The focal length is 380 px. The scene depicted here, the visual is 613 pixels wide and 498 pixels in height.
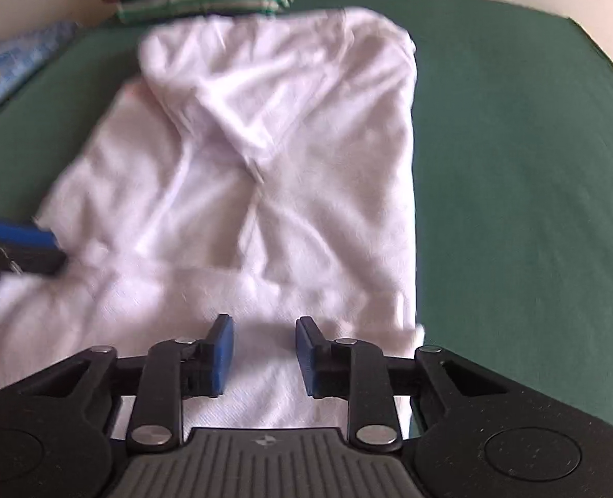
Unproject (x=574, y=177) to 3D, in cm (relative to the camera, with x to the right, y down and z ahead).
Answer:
(20.8, -5.1, 23.9)

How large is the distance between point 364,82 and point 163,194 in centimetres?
17.1

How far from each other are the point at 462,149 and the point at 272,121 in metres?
0.139

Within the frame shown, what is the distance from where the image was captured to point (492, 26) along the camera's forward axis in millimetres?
401

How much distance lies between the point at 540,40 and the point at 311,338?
516 millimetres

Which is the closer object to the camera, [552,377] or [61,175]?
[552,377]

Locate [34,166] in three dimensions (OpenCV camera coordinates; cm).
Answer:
(-23.8, -7.1, 26.9)

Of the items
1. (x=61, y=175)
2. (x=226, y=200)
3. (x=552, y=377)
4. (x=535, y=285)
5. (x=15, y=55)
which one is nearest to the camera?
(x=552, y=377)

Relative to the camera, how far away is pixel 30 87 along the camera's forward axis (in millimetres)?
363

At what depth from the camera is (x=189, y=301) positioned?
180 millimetres

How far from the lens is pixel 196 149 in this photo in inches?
9.65

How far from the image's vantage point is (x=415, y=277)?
19.8 cm

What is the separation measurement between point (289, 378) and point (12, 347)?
0.490 feet

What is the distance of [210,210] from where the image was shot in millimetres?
224

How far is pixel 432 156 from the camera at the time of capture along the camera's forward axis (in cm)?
25.2

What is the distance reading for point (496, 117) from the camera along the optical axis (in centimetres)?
28.0

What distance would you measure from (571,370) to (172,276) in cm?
21.9

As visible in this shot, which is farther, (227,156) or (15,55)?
(15,55)

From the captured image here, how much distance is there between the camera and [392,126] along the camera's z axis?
0.245 m

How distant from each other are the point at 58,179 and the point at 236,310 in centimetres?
20.0

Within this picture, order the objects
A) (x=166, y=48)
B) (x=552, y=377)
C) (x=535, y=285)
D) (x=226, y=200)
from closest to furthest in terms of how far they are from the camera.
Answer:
(x=552, y=377) → (x=535, y=285) → (x=226, y=200) → (x=166, y=48)

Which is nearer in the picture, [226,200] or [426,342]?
[426,342]

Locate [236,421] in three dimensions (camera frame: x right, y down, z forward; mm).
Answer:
(-28, 74, 149)
